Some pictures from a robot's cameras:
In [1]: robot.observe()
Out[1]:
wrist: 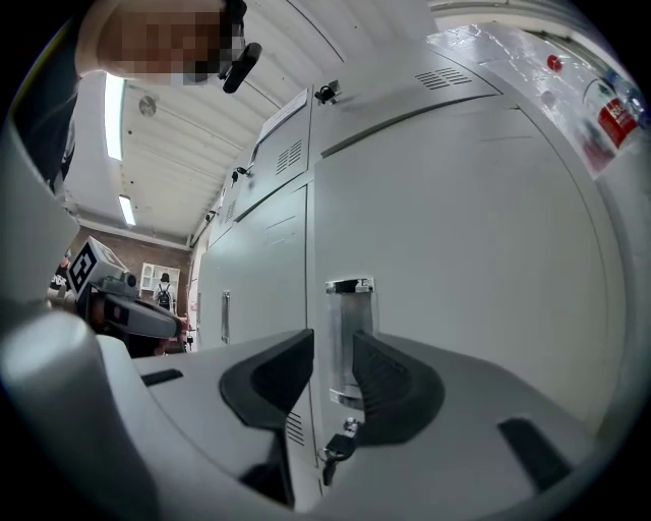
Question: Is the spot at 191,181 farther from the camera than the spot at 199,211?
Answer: Nope

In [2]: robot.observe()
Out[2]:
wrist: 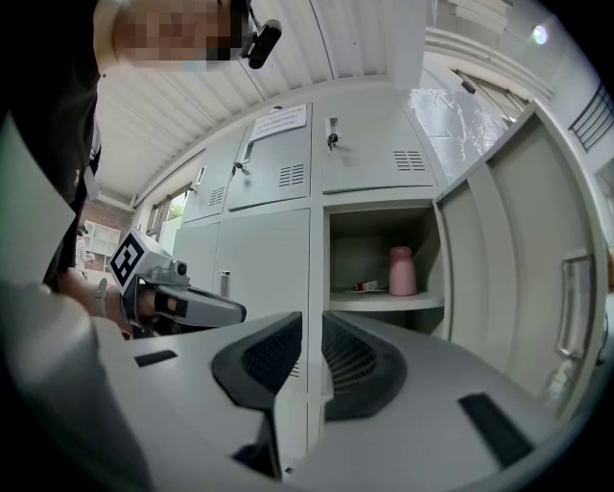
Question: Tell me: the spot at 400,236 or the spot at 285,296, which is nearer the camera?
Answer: spot at 285,296

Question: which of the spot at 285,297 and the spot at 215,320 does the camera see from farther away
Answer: spot at 285,297

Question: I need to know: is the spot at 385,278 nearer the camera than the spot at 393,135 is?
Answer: Nope

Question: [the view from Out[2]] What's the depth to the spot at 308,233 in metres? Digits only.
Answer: 0.309

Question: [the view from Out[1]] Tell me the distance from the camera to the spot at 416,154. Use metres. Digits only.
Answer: 0.121

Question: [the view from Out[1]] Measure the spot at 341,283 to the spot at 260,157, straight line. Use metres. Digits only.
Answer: 0.422

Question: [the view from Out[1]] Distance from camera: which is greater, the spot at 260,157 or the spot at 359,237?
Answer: spot at 260,157

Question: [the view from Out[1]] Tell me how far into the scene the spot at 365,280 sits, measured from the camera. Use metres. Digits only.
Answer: 0.136

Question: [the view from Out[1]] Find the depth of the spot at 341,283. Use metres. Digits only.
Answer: 0.147

